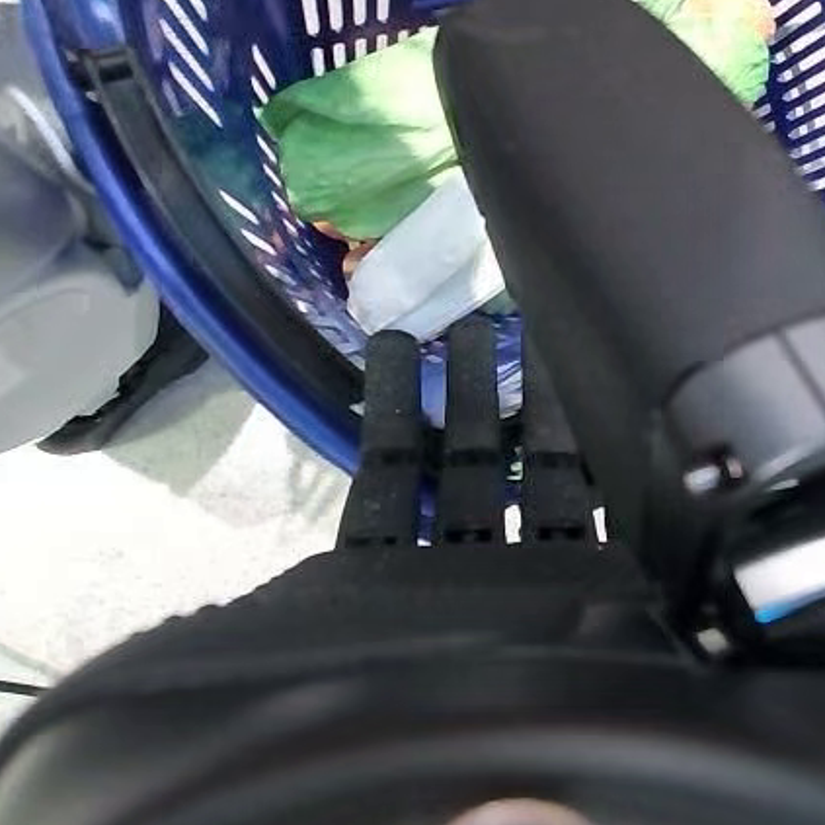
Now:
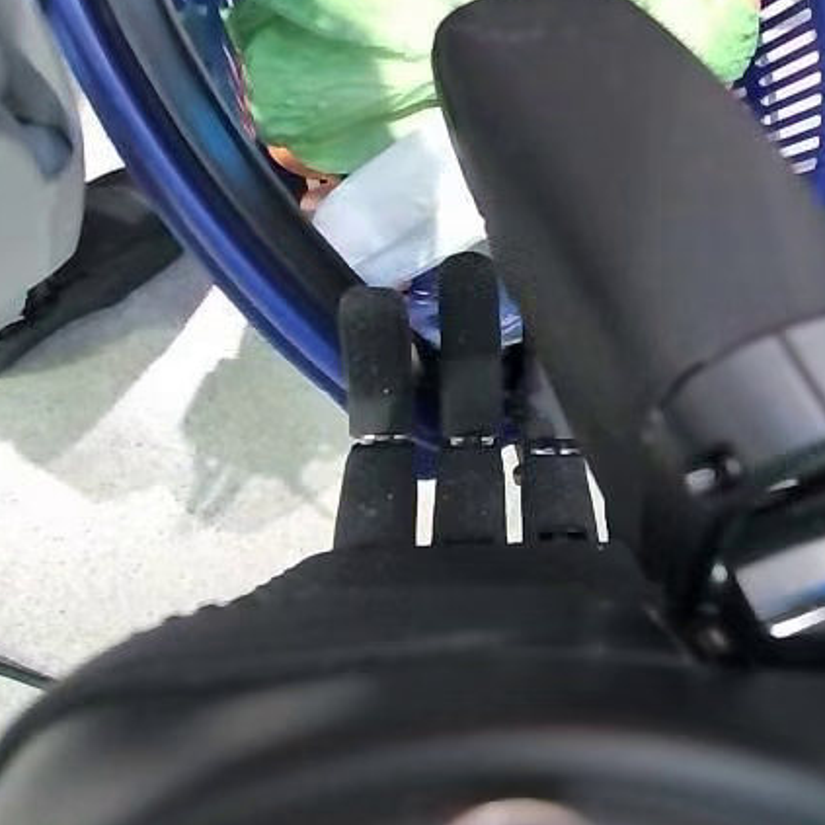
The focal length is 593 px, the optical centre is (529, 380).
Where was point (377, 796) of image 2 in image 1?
on the gripper
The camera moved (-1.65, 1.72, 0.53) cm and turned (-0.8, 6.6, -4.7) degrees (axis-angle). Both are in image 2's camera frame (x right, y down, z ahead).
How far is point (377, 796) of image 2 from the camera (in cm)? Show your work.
Match in image 1: it moves with the camera, so can't triangulate
Depth ≈ 4.3 cm
